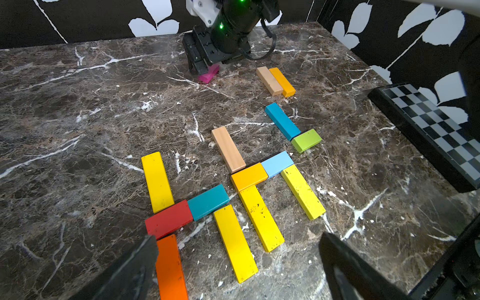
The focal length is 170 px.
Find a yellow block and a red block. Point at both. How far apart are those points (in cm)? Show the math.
Yellow block: pixel (244, 265), depth ≈ 22.5 cm
Red block: pixel (174, 217), depth ≈ 24.0 cm
Offset across the image ≈ 11.3 cm
Depth offset = 24.0 - 22.5 = 1.5 cm
Total distance = √(offset across the image² + depth offset²) = √(11.3² + 1.5²) = 11.4 cm
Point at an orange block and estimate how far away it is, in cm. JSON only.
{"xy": [170, 277], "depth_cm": 20.8}
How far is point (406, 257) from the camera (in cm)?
27.7
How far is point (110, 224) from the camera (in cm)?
23.7
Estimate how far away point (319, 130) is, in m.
0.389
